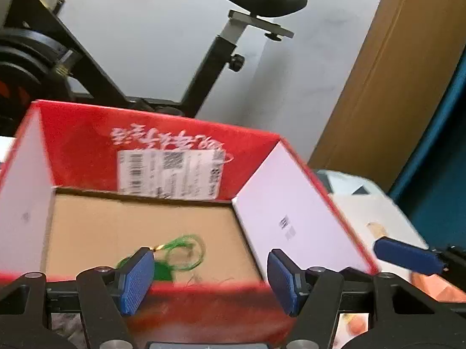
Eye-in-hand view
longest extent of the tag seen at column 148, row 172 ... 12.9cm.
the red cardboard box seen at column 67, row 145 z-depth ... 32.9cm.
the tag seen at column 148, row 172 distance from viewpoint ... 37.4cm.
